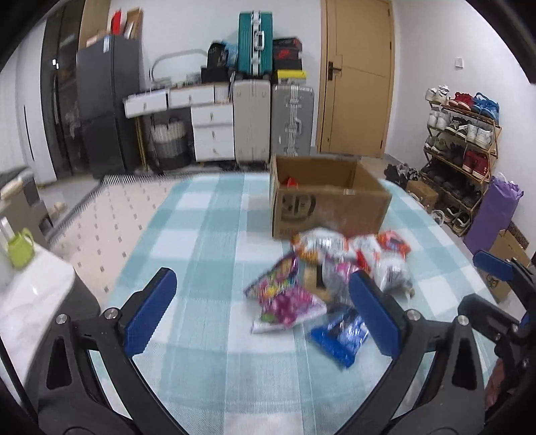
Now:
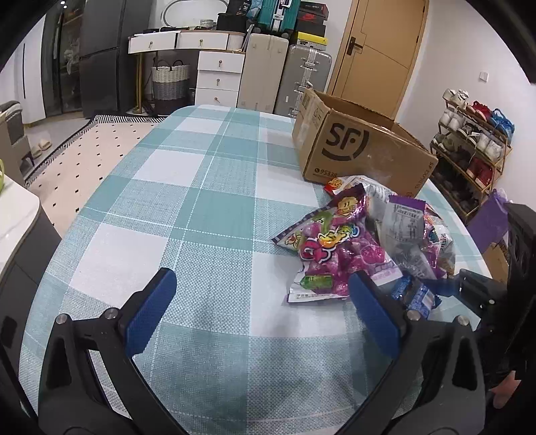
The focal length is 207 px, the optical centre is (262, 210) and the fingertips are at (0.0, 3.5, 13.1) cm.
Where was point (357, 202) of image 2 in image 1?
[292, 263]
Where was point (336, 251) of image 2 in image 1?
[275, 299]
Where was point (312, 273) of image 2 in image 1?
[264, 313]
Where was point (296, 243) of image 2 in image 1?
[256, 293]
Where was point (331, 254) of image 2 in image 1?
[271, 302]
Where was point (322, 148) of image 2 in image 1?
[280, 215]
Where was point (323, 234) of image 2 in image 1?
[269, 287]
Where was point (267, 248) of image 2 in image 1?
[241, 297]
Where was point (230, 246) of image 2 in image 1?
[217, 299]
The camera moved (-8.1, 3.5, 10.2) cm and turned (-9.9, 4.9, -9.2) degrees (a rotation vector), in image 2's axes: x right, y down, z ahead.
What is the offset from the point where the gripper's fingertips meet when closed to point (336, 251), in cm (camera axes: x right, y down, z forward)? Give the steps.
In image 1: (275, 299)
Lens distortion: small
Corrected for the turn = (275, 299) rotated by (9.9, -4.9, 9.2) degrees = (246, 259)
Disparity in x = 246 − 336 = -90 px
Pixels from centre = 246 − 262 = -16 px
Depth = (focal length × move right − pixels from centre × move ahead) / disparity = (207 × (-8.1) − (-16) × 10.2) / (-90) = (-1676.7 − (-163.2)) / (-90) = -1513.5 / (-90) = 16.8 cm
Right of the camera ≈ 6.4 cm
Down from the camera ≈ 3.6 cm
Offset = (right, down, depth) − fingertips = (6.4, 3.6, 16.8) − (0.0, 3.5, 13.1) = (6.4, 0.1, 3.7) cm
Between the fingers? no
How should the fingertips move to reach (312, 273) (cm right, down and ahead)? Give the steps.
In image 1: (264, 313)
Lens distortion: small
Corrected for the turn = (264, 313) rotated by (9.9, -4.9, 9.2) degrees = (234, 270)
Disparity in x = 234 − 312 = -78 px
Pixels from centre = 234 − 262 = -28 px
Depth = (focal length × move right − pixels from centre × move ahead) / disparity = (207 × (-8.1) − (-28) × 10.2) / (-78) = (-1676.7 − (-285.6)) / (-78) = -1391.1 / (-78) = 17.8 cm
Right of the camera ≈ 4.5 cm
Down from the camera ≈ 5.7 cm
Offset = (right, down, depth) − fingertips = (4.5, 5.7, 17.8) − (0.0, 3.5, 13.1) = (4.5, 2.2, 4.7) cm
Between the fingers? no
